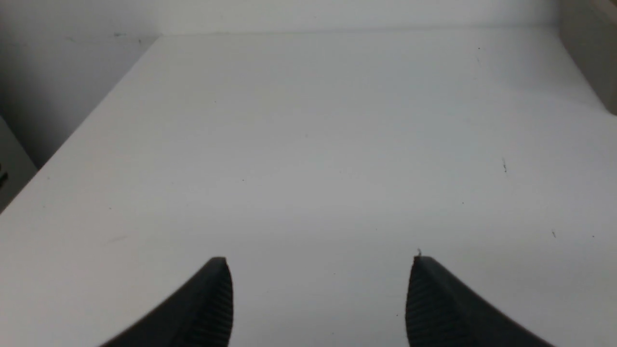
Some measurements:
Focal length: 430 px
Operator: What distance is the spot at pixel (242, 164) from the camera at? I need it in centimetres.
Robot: The depth is 35.6 centimetres.
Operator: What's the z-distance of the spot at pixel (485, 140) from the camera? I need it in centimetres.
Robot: The camera is 35.9 centimetres from the spot at pixel (485, 140).
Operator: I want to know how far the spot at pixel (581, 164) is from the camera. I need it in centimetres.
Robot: Close to 33.0 centimetres.
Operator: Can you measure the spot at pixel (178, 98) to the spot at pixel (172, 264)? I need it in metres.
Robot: Roughly 0.217 metres in a straight line.
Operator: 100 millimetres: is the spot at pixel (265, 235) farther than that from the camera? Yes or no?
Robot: Yes.
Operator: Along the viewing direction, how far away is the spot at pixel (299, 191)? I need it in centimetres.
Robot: Roughly 32.8 centimetres.
